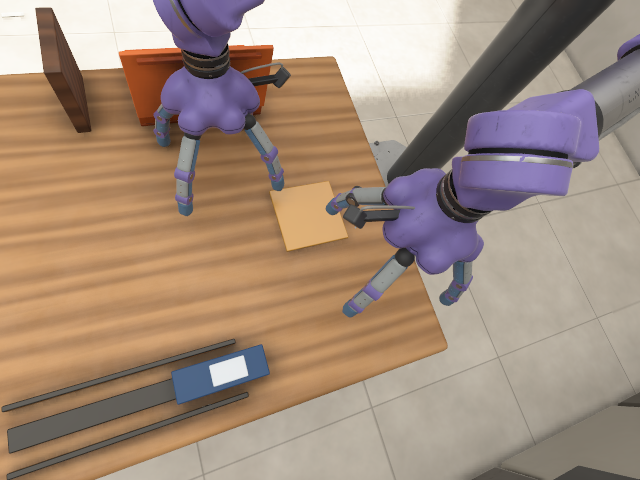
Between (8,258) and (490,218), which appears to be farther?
(490,218)

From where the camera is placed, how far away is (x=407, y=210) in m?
0.422

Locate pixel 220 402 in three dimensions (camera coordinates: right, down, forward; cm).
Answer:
(-14.3, 23.4, 54.7)

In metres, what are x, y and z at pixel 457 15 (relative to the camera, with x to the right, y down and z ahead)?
(0.832, -1.359, 2.304)

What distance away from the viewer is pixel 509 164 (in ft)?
0.985

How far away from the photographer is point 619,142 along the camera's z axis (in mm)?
2263

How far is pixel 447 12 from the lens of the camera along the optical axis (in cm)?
229.1

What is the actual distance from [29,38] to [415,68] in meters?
1.783

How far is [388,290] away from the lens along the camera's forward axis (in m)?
0.689

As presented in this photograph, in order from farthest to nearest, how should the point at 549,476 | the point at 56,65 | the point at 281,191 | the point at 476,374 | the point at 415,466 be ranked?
the point at 476,374 > the point at 415,466 > the point at 549,476 > the point at 281,191 > the point at 56,65

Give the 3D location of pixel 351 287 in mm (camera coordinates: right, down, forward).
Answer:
(56, 84, 674)

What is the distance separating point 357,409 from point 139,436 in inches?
39.25

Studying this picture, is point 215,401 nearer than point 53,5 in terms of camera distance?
Yes

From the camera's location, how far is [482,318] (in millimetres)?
1630

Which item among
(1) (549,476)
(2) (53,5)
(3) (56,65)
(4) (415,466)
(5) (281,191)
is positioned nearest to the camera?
(3) (56,65)

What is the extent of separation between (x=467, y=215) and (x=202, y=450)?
120.7 cm

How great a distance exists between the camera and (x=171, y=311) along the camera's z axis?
58.8 centimetres

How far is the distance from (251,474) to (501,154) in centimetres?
129.2

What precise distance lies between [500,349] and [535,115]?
154.2cm

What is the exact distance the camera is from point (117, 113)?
680 millimetres

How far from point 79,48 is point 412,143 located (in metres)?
1.443

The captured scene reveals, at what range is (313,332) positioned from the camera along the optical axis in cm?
63.0

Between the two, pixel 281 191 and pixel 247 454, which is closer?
pixel 281 191
